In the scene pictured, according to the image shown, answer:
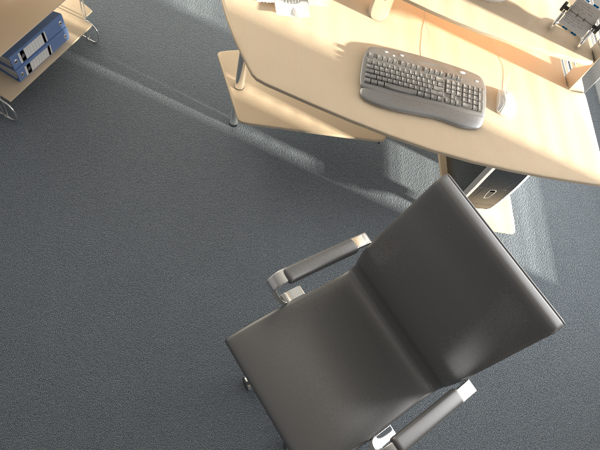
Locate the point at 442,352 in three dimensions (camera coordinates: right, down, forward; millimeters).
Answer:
(416, 374, 1656)

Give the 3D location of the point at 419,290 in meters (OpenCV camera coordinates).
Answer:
(0.35, 0.19, 1.65)

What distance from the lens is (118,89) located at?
2.68 m

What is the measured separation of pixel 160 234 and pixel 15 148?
748 millimetres

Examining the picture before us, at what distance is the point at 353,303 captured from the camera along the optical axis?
191 cm

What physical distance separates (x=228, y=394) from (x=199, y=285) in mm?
459

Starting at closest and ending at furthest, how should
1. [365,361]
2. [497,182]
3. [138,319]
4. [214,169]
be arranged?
[365,361] < [138,319] < [497,182] < [214,169]

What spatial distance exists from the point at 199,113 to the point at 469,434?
1.87 meters

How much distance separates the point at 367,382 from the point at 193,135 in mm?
1454

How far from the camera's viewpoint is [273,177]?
8.67 ft

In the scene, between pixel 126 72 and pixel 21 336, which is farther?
pixel 126 72

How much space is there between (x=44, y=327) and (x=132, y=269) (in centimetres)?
40

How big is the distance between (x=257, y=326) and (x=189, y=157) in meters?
1.12

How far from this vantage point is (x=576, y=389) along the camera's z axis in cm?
248

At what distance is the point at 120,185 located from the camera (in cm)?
247

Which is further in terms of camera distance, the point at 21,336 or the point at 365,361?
the point at 21,336

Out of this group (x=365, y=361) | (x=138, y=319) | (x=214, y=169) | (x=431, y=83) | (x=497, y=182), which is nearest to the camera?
(x=365, y=361)

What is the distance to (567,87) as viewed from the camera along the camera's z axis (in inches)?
87.7

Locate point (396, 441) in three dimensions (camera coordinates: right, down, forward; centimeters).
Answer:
(25, 56, 145)

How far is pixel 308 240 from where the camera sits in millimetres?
2536

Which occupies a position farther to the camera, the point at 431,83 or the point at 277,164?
the point at 277,164

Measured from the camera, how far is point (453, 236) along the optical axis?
1.53m

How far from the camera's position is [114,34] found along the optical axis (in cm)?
281
